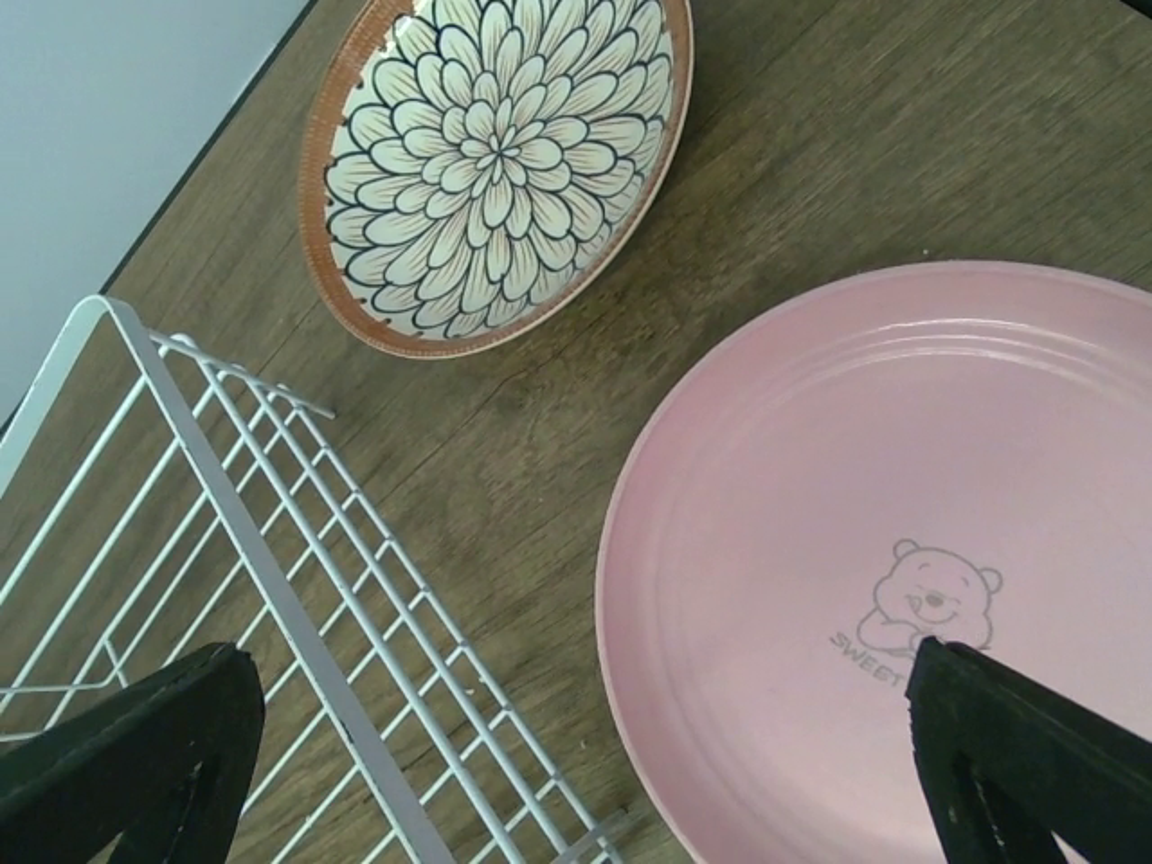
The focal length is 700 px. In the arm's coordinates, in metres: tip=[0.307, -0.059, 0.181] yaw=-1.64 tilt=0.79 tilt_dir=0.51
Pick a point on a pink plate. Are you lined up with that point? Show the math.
Pink plate: at (909, 458)
Where the gripper would land if it went straight down: (811, 621)
Error right in the picture ≈ 0.034 m
Error up in the picture ≈ 0.049 m
Picture right, in the arm's axes = (cos(yaw), sin(yaw)) = (cos(-1.64), sin(-1.64)) = (-0.069, -0.998)
Picture up, in the arm's axes = (-sin(yaw), cos(yaw)) = (0.998, -0.069)
Move = error right · picture right + error up · picture up = 0.034 · (-0.069, -0.998) + 0.049 · (0.998, -0.069) = (0.047, -0.037) m
New position = tip + move = (0.307, -0.059) + (0.047, -0.037) = (0.354, -0.096) m
Distance to move = √(0.047² + (-0.037)²) = 0.060 m
Lined up (within 0.02 m)? 0.060 ≥ 0.02, so no
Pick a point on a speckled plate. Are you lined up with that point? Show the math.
Speckled plate: at (490, 144)
Where the gripper would land if it went straight down: (811, 621)
Error right in the picture ≈ -0.131 m
Error up in the picture ≈ 0.212 m
Picture right, in the arm's axes = (cos(yaw), sin(yaw)) = (cos(-1.64), sin(-1.64)) = (-0.069, -0.998)
Picture up, in the arm's axes = (-sin(yaw), cos(yaw)) = (0.998, -0.069)
Move = error right · picture right + error up · picture up = -0.131 · (-0.069, -0.998) + 0.212 · (0.998, -0.069) = (0.221, 0.116) m
New position = tip + move = (0.307, -0.059) + (0.221, 0.116) = (0.528, 0.057) m
Distance to move = √(0.221² + 0.116²) = 0.250 m
Lined up (within 0.02 m)? 0.250 ≥ 0.02, so no
